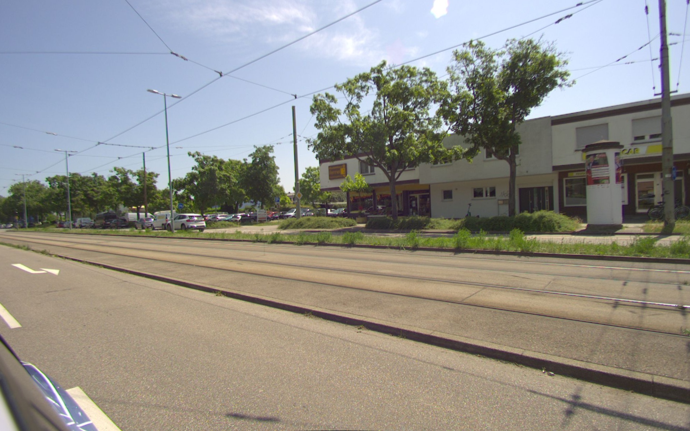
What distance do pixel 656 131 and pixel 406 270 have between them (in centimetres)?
2191

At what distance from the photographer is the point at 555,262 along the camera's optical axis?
8513mm

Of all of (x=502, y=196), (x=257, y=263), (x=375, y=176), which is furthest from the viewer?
(x=375, y=176)

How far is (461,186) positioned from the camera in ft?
99.9

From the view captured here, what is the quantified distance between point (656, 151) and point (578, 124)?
4.37 meters

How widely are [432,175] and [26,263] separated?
26.2 m

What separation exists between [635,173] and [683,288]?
23168mm

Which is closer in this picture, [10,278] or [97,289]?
[97,289]

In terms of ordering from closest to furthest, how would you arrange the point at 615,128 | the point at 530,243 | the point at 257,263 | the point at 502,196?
the point at 530,243 < the point at 257,263 < the point at 615,128 < the point at 502,196

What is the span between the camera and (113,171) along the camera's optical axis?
187ft

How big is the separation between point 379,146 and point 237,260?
14.0 metres

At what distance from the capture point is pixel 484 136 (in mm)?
21957

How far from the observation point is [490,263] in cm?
890

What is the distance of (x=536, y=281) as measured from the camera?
660cm

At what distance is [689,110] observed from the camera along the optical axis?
19951mm

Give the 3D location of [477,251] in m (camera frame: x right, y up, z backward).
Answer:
(4.05, -1.05, -10.50)

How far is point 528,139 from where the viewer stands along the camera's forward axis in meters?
25.2

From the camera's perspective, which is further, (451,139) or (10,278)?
(451,139)

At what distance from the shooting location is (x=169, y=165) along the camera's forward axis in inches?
1027

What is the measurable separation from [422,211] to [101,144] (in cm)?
2458

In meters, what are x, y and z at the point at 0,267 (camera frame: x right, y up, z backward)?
(-12.03, -1.83, -12.73)

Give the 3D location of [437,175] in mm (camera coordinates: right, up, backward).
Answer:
(8097, 3139, -29799)

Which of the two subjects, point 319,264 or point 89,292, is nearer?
point 89,292
